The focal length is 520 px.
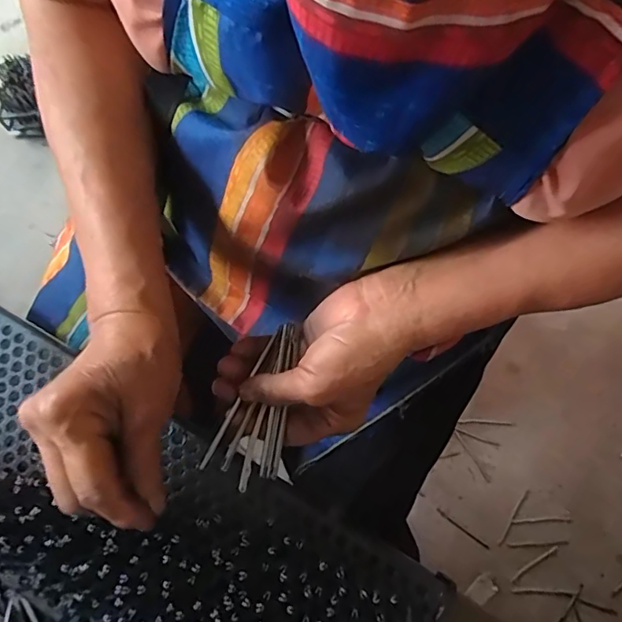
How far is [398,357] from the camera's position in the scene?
0.318 m

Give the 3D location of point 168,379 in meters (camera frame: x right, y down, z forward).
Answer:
(-0.080, 0.038, 0.296)

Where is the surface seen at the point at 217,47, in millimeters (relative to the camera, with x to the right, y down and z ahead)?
(-43, -120, 240)

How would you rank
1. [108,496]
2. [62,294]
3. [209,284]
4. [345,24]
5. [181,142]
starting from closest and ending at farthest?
[345,24] < [108,496] < [181,142] < [209,284] < [62,294]

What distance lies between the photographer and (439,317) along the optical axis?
0.310 m

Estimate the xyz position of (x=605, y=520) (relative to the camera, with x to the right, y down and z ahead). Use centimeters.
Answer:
(50.1, 35.5, 89.1)

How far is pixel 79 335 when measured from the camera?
0.485 metres

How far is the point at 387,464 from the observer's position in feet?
1.500

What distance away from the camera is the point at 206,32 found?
9.38 inches

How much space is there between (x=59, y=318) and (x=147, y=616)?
0.978 feet

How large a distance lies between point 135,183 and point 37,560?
9.17 inches

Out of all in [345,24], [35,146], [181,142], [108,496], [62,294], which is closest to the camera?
[345,24]

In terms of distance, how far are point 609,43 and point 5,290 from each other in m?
1.110

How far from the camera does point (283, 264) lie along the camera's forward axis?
1.162ft

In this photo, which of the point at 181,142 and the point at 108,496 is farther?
the point at 181,142

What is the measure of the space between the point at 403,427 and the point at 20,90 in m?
1.042

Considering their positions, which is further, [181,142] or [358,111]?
[181,142]

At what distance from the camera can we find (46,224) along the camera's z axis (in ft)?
3.571

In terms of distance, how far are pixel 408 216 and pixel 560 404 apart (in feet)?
2.533

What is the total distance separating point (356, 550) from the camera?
1.145 ft

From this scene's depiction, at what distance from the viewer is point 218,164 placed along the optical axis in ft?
1.051

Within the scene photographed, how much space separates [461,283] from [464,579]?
2.424 feet

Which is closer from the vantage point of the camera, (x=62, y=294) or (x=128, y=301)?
(x=128, y=301)
